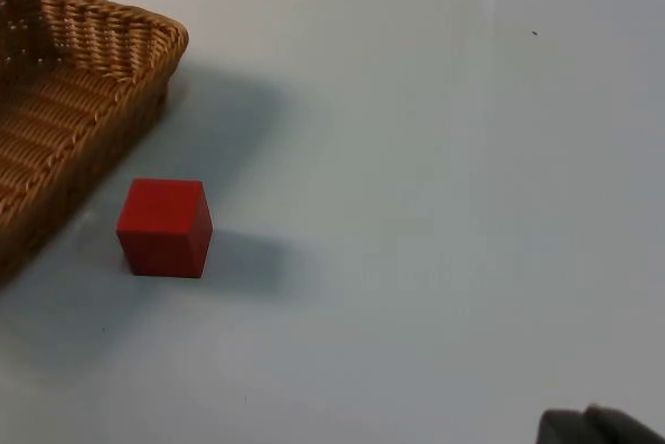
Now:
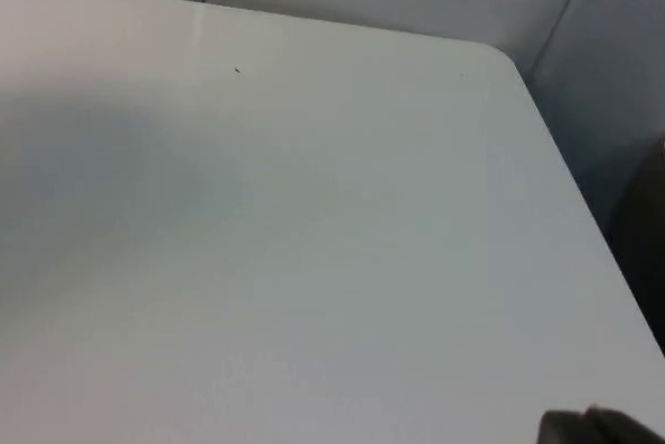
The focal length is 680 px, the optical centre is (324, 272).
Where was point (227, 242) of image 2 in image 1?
[533, 211]
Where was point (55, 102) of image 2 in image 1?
[365, 85]
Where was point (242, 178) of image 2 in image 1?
[545, 147]
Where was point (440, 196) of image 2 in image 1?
out of view
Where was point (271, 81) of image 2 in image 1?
[570, 46]
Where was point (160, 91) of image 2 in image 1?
[459, 67]
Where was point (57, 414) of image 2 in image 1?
[386, 364]
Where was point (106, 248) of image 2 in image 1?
[418, 217]
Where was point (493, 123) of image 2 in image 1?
out of view
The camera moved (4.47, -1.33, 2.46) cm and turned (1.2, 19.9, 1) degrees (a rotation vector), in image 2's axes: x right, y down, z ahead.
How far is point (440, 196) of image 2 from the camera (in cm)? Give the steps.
In image 1: out of view, so can't triangulate
Depth by eye ~ 60.7 cm
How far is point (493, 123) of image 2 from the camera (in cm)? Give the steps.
In image 1: out of view, so can't triangulate
Depth by eye ~ 70.2 cm
